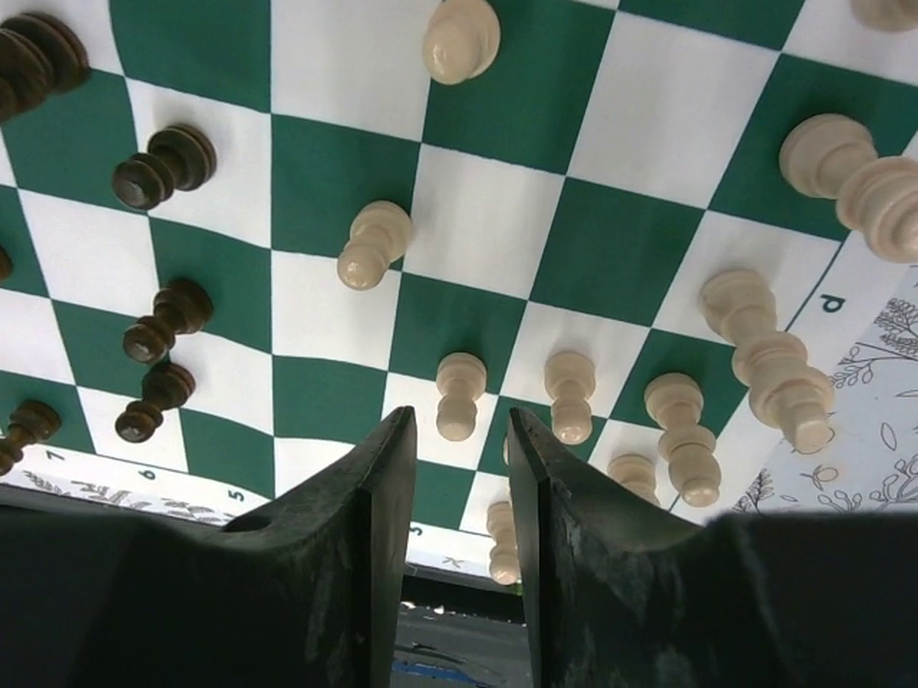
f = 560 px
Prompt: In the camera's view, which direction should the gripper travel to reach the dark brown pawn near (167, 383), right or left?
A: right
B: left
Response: B

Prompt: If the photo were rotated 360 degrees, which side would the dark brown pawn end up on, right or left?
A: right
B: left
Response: B

